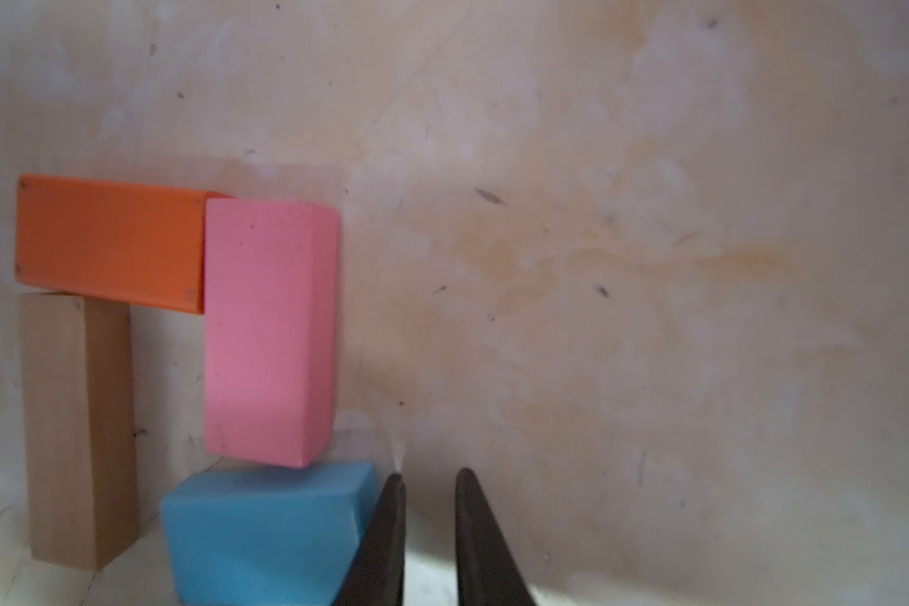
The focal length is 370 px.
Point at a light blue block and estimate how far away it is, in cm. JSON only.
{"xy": [262, 537], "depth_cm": 9.4}
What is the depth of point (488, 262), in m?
0.093
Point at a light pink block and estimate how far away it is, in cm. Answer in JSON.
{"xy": [267, 330], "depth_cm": 9.0}
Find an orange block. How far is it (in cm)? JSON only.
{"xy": [108, 240], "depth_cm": 9.8}
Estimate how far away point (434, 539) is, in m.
0.100
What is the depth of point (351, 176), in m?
0.099
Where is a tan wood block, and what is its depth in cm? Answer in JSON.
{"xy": [74, 428], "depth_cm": 10.6}
